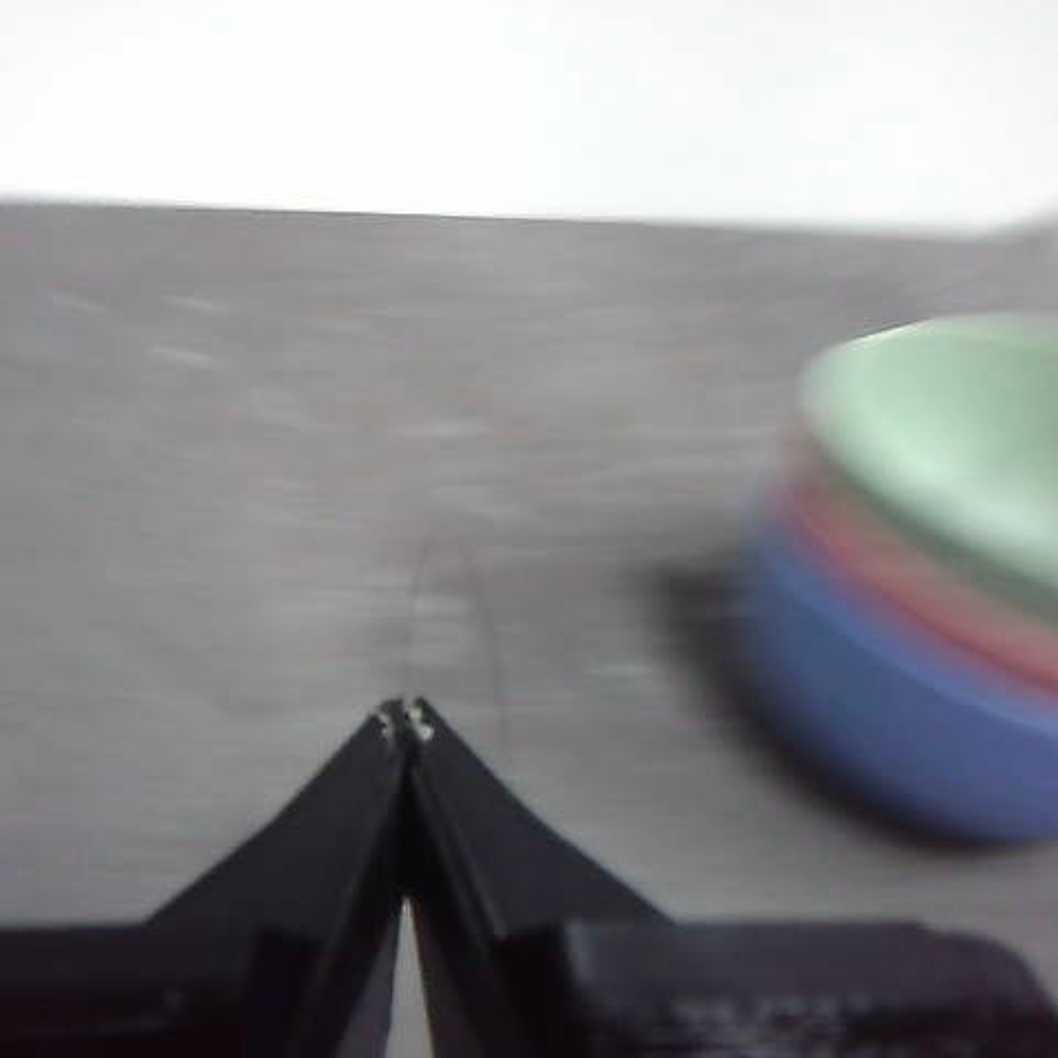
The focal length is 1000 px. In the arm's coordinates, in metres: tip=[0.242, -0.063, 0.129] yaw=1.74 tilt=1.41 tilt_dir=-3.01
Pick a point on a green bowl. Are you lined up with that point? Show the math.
Green bowl: pixel (973, 437)
Spot straight below the gripper: below the picture
Gap right in the picture ≈ 0.203 m
Gap up in the picture ≈ 0.213 m
Picture right, in the arm's axes = (cos(yaw), sin(yaw)) = (cos(1.74), sin(1.74)) = (-0.168, 0.986)
Picture up, in the arm's axes = (-sin(yaw), cos(yaw)) = (-0.986, -0.168)
Move = gap right · picture right + gap up · picture up = 0.203 · (-0.168, 0.986) + 0.213 · (-0.986, -0.168) = (-0.244, 0.164) m
Target = tip + move = (0.242, -0.063) + (-0.244, 0.164) = (-0.002, 0.101) m
Distance to move = √((-0.244)² + 0.164²) = 0.294 m
Lined up (within 0.02 m)? 0.294 ≥ 0.02, so no
